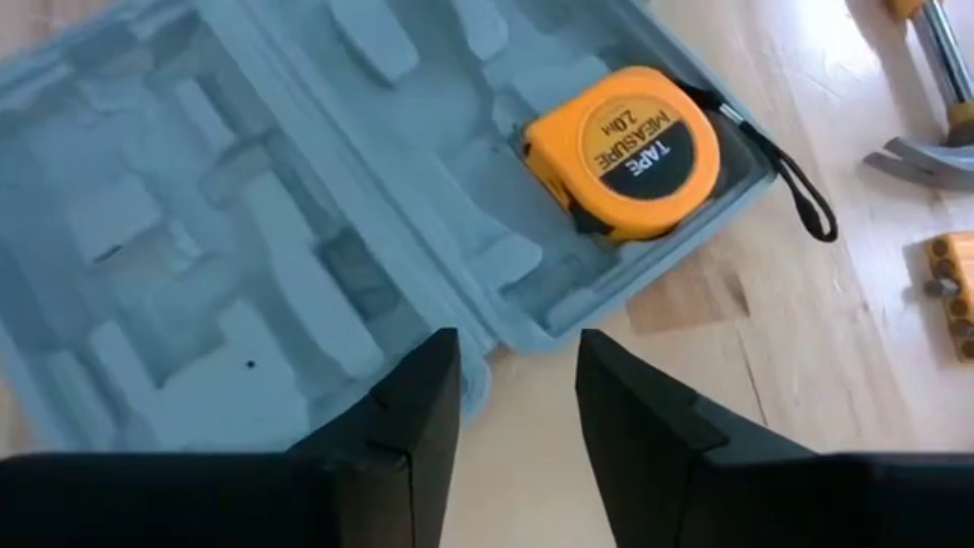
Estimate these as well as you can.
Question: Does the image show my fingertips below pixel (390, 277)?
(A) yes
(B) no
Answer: (A) yes

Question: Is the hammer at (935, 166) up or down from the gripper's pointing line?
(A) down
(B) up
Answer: (B) up

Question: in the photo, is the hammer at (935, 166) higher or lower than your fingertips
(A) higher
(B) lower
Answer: (A) higher

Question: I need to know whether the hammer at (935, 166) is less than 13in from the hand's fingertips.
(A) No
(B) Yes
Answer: (B) Yes

